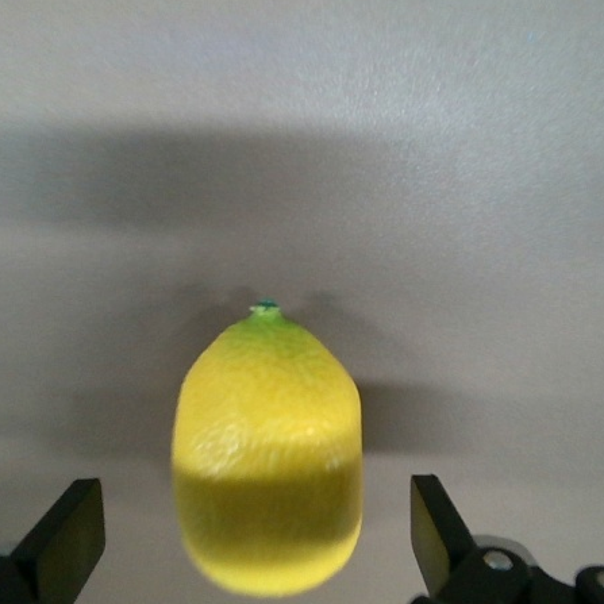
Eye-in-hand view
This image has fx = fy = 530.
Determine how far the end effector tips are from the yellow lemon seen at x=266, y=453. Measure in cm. 3.8
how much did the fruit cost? Can't tell the price from a photo.
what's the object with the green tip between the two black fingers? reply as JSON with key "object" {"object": "lemon"}
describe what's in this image A yellow lemon with a green tip sits on a plain grey surface between two black gripper fingers, with soft shadows across the scene.
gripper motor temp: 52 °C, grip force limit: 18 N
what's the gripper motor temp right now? 52 °C
